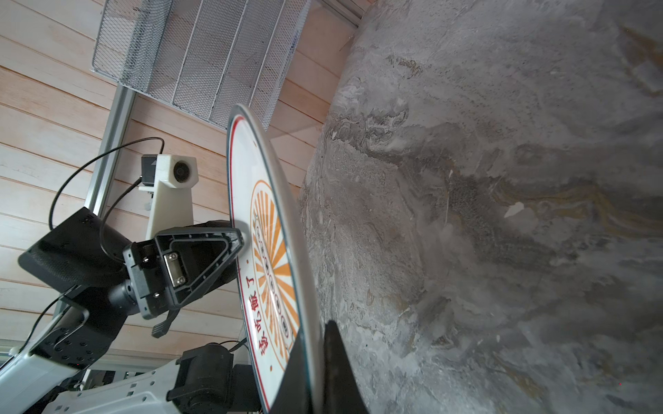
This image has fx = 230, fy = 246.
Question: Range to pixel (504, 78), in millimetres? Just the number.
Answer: 191

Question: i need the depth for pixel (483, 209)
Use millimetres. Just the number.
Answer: 175

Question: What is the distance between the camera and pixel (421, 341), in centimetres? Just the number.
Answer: 18.9

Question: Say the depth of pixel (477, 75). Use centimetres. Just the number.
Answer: 21.6

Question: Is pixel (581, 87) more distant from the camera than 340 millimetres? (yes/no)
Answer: no

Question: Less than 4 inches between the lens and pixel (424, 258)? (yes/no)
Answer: no

